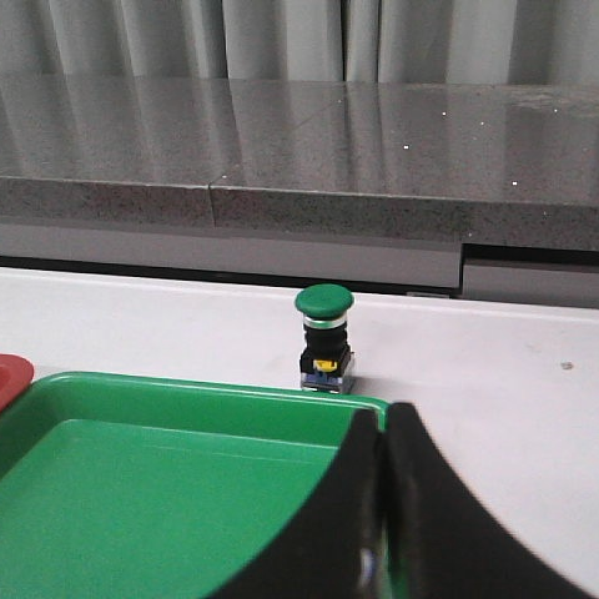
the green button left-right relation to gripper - Left.
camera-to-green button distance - 39.2 centimetres.
